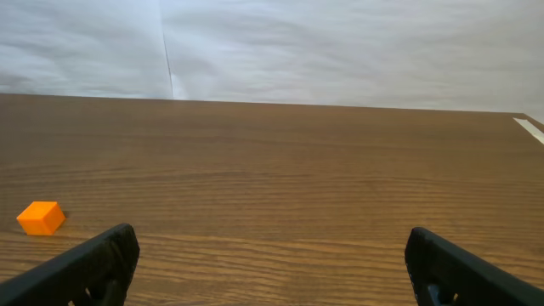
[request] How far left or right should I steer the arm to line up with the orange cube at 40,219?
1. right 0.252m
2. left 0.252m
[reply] 2. left 0.252m
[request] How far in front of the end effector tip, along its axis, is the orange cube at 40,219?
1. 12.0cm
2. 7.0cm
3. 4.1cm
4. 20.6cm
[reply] 1. 12.0cm
